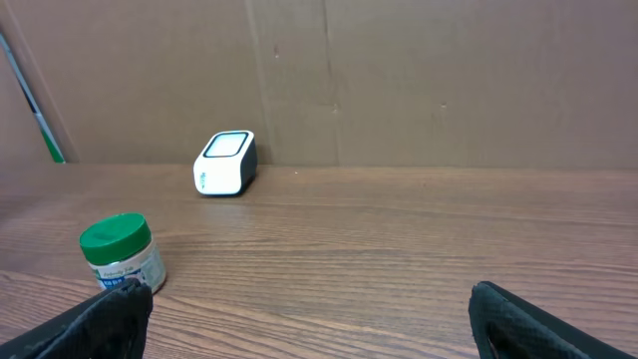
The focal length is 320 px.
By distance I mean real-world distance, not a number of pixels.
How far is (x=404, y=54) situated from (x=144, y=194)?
0.55m

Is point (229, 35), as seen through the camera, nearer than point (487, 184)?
No

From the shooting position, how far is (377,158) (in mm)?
625

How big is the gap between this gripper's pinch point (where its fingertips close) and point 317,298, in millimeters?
263

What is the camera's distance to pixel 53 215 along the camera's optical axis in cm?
59.4

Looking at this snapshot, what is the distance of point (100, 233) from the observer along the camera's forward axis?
0.34m

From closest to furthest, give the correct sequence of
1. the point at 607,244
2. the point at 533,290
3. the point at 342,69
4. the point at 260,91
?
1. the point at 533,290
2. the point at 607,244
3. the point at 342,69
4. the point at 260,91

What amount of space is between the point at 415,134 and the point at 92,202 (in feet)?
2.07

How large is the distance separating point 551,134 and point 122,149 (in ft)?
3.10

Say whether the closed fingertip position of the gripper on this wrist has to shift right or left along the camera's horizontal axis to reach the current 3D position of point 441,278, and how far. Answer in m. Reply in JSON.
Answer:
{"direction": "right", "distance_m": 0.135}

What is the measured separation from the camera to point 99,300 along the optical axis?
7.5 cm

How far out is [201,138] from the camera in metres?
0.74

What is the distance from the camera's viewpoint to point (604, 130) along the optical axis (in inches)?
19.49

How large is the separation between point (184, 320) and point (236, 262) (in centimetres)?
9.3

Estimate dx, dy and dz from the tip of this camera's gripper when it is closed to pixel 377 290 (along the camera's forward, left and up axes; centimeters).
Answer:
(24.7, -6.5, -8.4)

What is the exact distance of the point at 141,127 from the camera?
785 mm

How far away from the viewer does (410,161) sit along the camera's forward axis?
60.8cm

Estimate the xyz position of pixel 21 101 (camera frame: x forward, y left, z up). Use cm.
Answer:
(88.6, 81.5, 21.3)

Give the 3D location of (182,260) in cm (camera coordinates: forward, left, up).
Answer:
(42.7, 17.7, -10.9)

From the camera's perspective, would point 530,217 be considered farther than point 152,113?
No

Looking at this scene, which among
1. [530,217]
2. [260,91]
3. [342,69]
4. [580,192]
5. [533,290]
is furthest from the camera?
[260,91]

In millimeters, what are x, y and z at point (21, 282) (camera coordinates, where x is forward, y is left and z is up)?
(421, 387, -137)

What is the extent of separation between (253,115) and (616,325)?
1.989 ft

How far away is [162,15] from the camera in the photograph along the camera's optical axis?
0.64 metres

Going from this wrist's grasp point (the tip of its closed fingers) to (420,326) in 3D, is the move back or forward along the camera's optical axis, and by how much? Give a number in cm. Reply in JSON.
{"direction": "forward", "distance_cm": 20.1}

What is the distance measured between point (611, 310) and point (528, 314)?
32.0 cm

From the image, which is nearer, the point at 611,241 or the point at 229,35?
the point at 611,241
